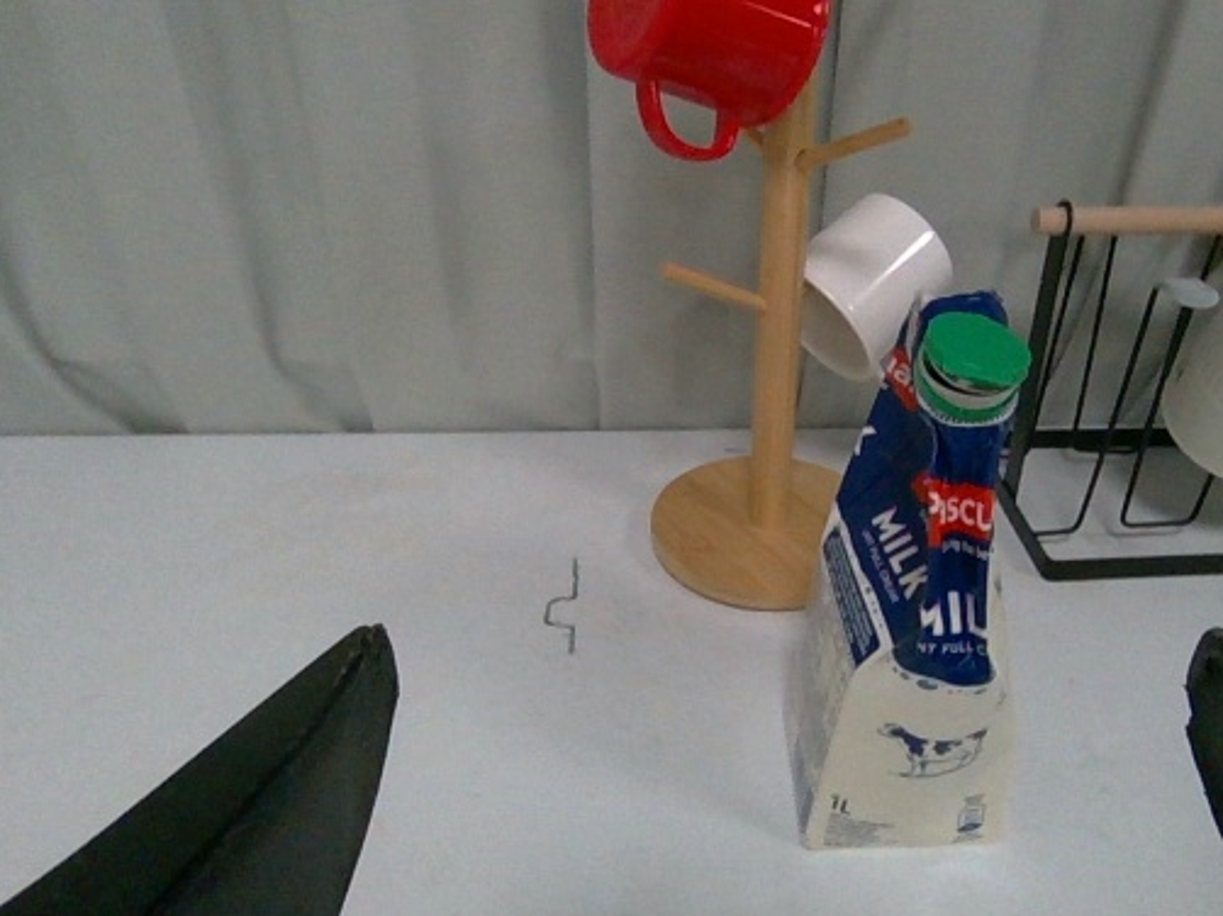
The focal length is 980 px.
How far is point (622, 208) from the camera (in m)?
0.50
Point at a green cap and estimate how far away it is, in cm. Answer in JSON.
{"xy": [973, 361], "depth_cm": 26.6}
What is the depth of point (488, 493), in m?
0.56
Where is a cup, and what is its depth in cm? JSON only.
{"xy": [710, 8], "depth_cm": 34.1}
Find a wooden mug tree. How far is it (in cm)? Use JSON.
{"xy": [741, 520], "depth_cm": 51.4}
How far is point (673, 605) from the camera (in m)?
0.48
